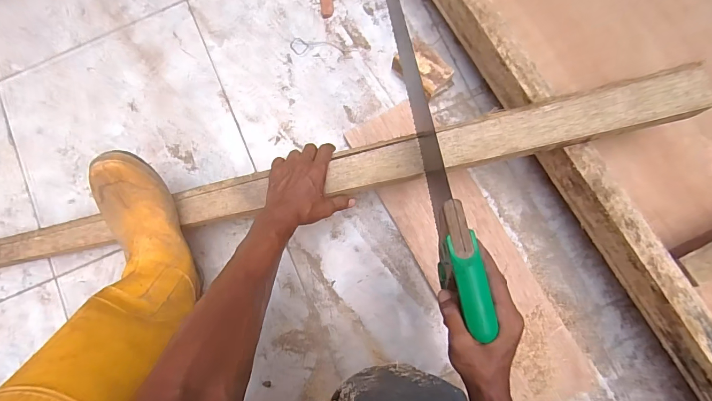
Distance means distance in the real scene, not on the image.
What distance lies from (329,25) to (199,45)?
24.8cm

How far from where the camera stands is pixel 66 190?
2.016ft

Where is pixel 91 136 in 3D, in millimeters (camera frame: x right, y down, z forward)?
(-488, -118, 629)

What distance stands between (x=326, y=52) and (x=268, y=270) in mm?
451

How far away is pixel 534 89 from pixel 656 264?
0.27 meters

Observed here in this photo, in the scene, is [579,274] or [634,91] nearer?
[634,91]

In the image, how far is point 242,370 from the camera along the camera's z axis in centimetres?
31.0

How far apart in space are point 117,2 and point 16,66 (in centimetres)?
22.9

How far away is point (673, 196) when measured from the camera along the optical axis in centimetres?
55.7

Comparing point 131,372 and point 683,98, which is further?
point 683,98

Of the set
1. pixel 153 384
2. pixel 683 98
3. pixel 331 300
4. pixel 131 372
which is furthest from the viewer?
pixel 331 300

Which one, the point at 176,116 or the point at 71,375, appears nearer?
the point at 71,375

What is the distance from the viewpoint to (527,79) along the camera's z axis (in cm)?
53.0

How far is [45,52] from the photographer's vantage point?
66.0 centimetres

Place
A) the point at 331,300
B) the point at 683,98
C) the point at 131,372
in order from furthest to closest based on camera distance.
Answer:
the point at 331,300
the point at 683,98
the point at 131,372

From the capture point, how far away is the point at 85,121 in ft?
2.09

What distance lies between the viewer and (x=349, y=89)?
654mm

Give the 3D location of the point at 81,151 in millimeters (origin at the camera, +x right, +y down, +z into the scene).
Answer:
(-504, -90, 624)

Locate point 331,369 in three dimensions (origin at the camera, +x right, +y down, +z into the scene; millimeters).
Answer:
(-42, 276, 576)

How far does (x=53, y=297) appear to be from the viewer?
589mm

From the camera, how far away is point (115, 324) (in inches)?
13.43

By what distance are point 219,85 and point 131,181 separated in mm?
279

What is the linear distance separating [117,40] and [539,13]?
75.8 cm
